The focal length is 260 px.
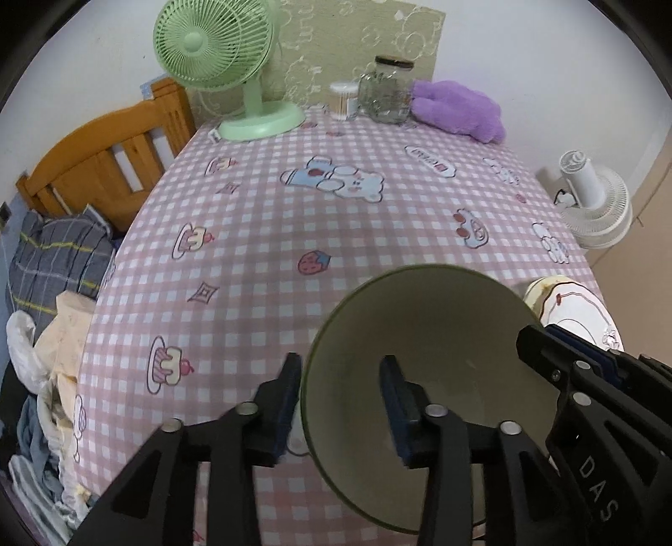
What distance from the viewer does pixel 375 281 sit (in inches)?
4.81

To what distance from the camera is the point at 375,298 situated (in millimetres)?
123

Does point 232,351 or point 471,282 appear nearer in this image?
point 471,282

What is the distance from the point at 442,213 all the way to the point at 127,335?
0.387 m

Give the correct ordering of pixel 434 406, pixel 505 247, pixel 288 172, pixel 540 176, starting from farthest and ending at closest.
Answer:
pixel 540 176
pixel 288 172
pixel 505 247
pixel 434 406

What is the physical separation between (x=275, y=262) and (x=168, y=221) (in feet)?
0.573

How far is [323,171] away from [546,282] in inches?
11.94

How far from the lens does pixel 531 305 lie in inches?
7.29

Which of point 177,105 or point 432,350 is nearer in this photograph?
point 432,350

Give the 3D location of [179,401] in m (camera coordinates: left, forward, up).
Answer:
(0.135, 0.174, -0.091)

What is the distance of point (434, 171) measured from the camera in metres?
0.341

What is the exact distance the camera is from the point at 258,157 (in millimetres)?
343

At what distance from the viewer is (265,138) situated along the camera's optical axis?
0.376 metres

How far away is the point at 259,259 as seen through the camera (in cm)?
24.7

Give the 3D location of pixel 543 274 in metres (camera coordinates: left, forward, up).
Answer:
(-0.264, 0.256, 0.025)

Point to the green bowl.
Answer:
(424, 378)

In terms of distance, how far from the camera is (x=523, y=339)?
0.105 m

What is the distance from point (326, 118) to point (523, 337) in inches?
19.73
